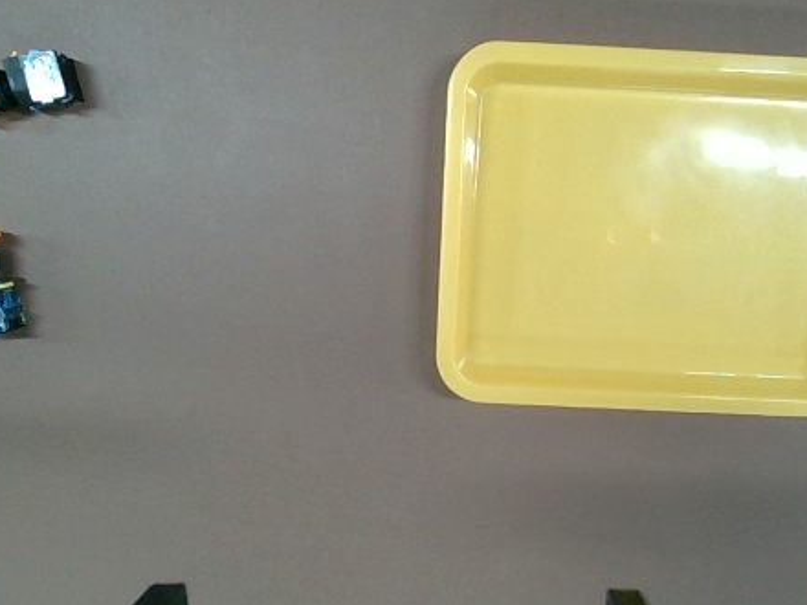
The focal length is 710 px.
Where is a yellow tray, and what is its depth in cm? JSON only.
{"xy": [464, 233], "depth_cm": 54.1}
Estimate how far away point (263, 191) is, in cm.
54.6
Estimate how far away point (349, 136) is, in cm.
53.8
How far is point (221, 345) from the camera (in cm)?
56.8
